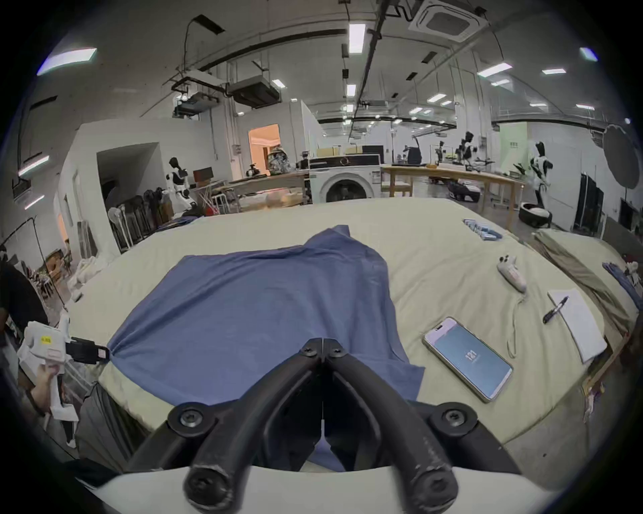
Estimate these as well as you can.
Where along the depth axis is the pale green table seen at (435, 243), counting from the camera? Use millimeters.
514 mm
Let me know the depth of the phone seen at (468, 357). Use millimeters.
197 mm
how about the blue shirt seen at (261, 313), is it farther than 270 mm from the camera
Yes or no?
yes
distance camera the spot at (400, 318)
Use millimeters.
298 mm
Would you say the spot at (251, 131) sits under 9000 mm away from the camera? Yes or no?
yes
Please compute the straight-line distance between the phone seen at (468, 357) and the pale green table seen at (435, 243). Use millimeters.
394 mm
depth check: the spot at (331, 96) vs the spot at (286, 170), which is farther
the spot at (331, 96)
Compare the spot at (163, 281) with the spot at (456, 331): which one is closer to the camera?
the spot at (456, 331)
